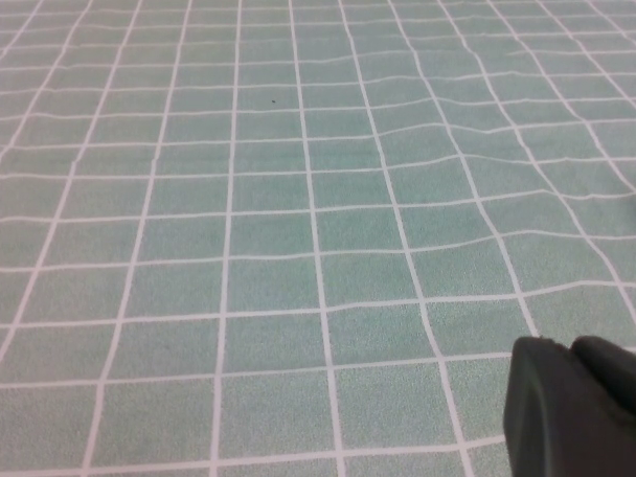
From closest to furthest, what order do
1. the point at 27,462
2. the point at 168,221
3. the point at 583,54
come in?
1. the point at 27,462
2. the point at 168,221
3. the point at 583,54

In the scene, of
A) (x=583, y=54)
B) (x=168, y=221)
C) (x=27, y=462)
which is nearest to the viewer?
(x=27, y=462)

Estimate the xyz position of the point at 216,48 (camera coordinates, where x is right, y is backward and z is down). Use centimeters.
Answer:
(-7.8, -49.0, -14.6)

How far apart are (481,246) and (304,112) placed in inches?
6.08

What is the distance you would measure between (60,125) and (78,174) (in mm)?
65

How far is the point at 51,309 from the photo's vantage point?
28.6 centimetres

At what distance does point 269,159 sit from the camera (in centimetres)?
36.8

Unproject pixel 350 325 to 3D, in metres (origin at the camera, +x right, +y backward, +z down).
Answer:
(0.014, -0.274, 0.038)

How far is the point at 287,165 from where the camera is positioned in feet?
1.189

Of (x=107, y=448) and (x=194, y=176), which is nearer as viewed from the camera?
(x=107, y=448)

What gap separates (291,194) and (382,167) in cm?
5.5

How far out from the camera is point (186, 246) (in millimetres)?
314

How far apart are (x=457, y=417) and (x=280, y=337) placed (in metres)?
0.079

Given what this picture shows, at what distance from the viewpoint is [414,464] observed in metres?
0.228

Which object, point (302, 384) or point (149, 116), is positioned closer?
point (302, 384)

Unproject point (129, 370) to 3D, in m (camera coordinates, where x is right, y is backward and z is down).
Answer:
(-0.077, -0.258, 0.054)

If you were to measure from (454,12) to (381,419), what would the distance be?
395 mm

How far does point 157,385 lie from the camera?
0.829 feet

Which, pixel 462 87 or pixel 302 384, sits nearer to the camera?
pixel 302 384

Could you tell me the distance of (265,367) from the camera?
0.258 m

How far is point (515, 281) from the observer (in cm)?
29.5

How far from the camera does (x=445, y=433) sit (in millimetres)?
236

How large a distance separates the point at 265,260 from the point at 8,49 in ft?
1.116
